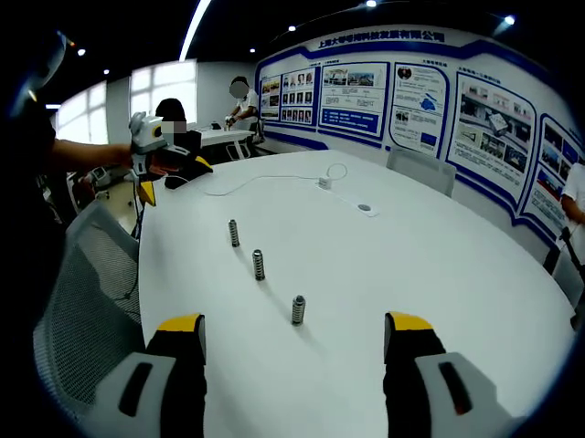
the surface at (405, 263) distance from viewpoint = 0.35 metres
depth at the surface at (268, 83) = 3.44 metres
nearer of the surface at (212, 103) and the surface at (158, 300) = The surface at (158, 300)
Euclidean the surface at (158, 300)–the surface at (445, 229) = 0.75 metres
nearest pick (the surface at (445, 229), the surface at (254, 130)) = The surface at (445, 229)
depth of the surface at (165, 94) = 2.77 metres
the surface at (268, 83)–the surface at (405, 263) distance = 4.59 metres
